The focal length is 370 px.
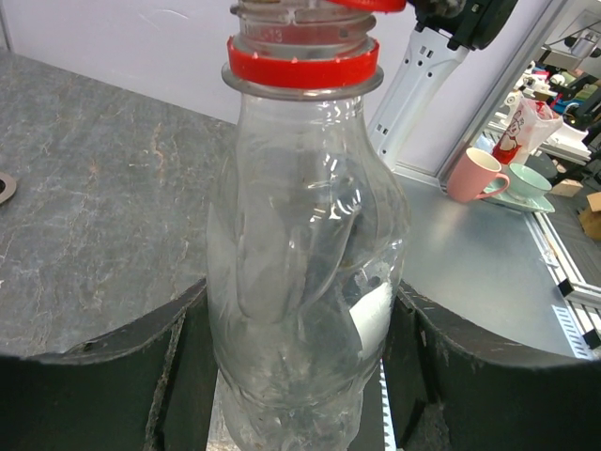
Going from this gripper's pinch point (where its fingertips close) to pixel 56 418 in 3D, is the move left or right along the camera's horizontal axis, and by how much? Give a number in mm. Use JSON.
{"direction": "left", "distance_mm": 31}

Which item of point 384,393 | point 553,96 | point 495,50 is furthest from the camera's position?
point 553,96

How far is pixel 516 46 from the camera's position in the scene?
69.3cm

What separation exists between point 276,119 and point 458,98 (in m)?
0.803

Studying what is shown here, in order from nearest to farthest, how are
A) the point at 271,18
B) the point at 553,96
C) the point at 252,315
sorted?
the point at 271,18 → the point at 252,315 → the point at 553,96

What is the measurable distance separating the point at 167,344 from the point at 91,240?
489 millimetres

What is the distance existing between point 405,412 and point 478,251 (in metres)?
0.708

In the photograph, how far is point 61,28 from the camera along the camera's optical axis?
2.447ft

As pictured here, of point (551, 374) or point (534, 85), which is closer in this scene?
point (551, 374)

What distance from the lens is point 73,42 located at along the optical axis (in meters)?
0.761

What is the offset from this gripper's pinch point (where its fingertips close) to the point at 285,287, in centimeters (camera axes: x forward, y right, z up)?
(-6.5, -0.3, 0.5)

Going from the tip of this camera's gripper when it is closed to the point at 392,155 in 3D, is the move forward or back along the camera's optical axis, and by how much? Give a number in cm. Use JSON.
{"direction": "forward", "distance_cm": 35.2}

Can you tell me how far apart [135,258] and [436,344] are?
48.7 centimetres

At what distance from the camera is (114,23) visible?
0.729 meters

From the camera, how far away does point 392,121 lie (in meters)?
0.477

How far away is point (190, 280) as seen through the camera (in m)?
0.494

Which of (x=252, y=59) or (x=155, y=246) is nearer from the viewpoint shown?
(x=252, y=59)

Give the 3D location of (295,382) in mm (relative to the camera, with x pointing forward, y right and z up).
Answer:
(95, -3, -41)

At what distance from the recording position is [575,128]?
1239 millimetres

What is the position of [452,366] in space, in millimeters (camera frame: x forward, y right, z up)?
(66, 26, -25)

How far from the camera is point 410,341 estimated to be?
0.301ft

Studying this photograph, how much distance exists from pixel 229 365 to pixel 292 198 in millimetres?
52

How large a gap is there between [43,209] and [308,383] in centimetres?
54.9

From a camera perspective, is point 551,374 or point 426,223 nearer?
point 551,374

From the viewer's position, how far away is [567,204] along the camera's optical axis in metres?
2.954

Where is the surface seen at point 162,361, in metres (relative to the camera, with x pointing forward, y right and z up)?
(0.073, -0.029, -0.027)

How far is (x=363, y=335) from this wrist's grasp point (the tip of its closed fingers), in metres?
0.057
